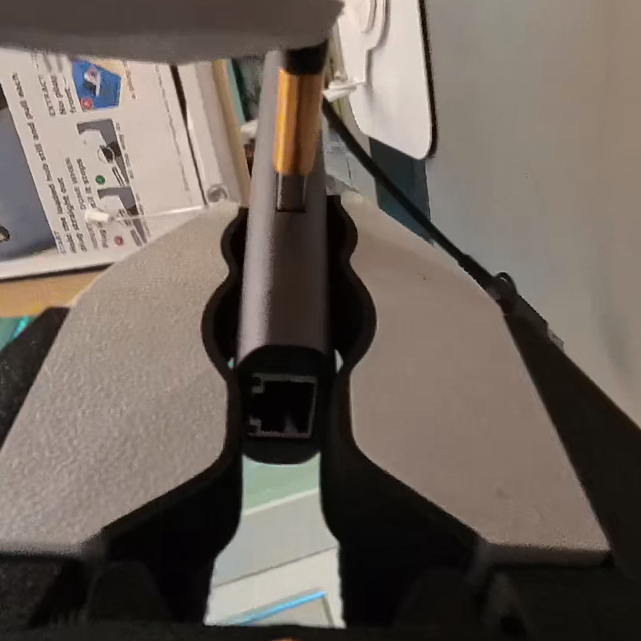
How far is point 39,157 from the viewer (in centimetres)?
36.2

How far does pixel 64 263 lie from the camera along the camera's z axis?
0.398 m

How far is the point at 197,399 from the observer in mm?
80

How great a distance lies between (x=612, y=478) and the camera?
0.246 feet

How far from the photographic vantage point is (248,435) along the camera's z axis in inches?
3.70

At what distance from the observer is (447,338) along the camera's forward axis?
0.092m
